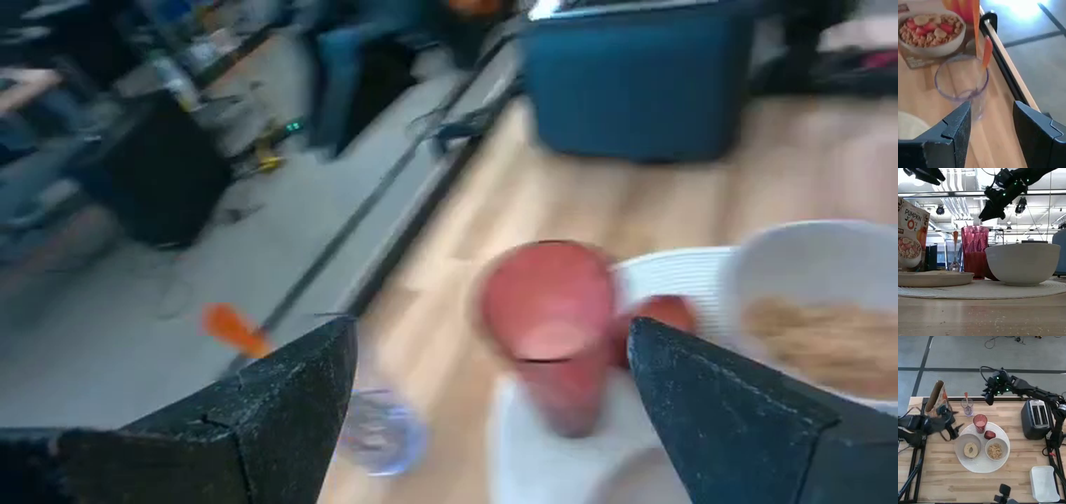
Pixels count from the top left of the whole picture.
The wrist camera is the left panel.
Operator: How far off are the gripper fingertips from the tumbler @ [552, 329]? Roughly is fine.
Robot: 0.22 meters
